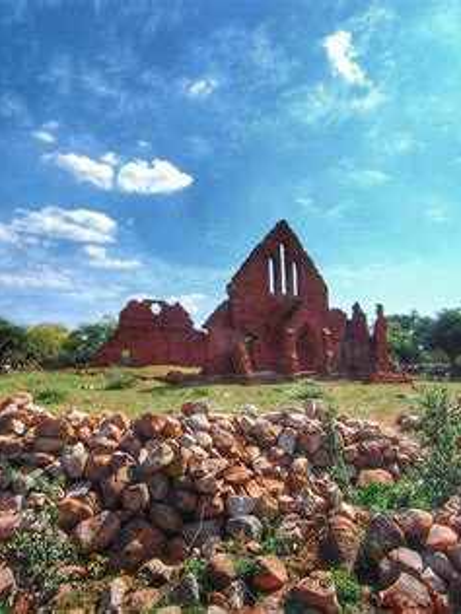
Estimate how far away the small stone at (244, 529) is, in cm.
425.4
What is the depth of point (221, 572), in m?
3.689
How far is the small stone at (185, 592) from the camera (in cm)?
353.9
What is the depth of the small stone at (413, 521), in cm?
400.8
